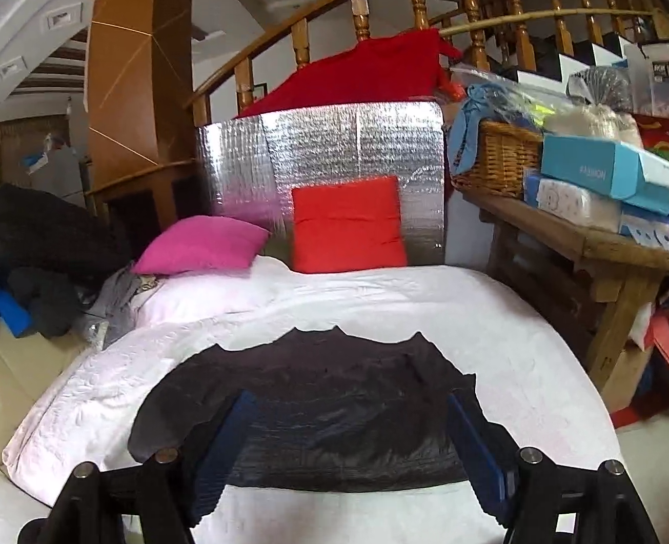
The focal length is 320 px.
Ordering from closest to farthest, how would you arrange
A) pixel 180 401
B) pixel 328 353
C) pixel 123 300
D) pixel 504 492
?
pixel 504 492, pixel 180 401, pixel 328 353, pixel 123 300

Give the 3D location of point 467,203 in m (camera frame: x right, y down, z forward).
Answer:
(0.542, -0.292, 1.197)

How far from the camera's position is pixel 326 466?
13.93 inches

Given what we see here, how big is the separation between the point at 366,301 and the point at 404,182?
605 millimetres

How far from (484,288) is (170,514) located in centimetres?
91.4

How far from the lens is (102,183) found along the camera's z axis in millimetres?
1029

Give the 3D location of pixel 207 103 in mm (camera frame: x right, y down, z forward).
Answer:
(-559, -760, 1173)

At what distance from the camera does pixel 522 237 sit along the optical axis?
109.9 centimetres

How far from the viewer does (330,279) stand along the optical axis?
961 mm

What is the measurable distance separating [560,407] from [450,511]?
27.3 cm

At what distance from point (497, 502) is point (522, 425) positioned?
1.446 ft

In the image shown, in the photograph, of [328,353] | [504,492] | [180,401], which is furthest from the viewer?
[328,353]

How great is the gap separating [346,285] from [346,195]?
424 mm

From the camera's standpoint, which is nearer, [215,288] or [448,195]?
[215,288]

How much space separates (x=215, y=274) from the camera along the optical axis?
0.914m

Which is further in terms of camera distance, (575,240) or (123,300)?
(123,300)

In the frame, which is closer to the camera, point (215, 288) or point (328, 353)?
point (328, 353)

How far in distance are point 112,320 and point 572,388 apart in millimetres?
1154

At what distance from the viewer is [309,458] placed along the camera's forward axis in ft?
1.208

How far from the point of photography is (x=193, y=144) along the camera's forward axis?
1232 millimetres

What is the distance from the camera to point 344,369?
1.742 feet

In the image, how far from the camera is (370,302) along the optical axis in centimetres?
80.4

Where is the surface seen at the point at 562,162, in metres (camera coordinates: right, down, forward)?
(0.519, -0.270, 0.557)
